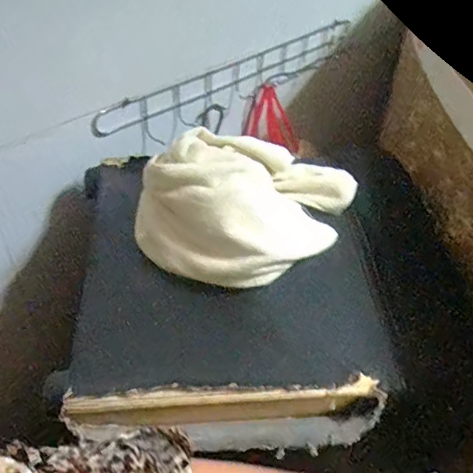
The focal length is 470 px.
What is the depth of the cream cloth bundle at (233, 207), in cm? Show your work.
Edge pixels: (142, 181), (336, 241)
True span ≈ 19.9 cm
Span in the image = √((336 - 142)² + (241 - 181)²) = 203 px
Distance from the camera = focal length · true span / span in the image = 470 · 19.9 / 203 = 46.1 cm
